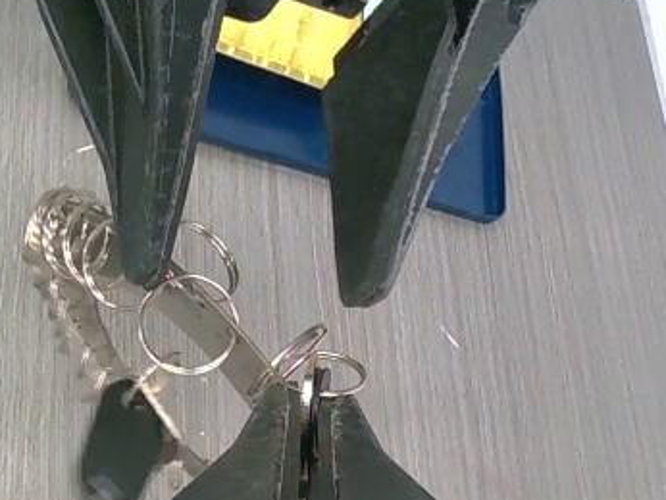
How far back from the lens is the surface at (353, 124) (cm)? ~20.0 cm
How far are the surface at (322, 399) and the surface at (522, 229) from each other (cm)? ~55.1 cm
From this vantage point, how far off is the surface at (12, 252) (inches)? ~17.5 in
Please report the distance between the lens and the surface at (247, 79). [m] ~0.569 m
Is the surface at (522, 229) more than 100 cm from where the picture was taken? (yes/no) no
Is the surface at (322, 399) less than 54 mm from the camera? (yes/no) no
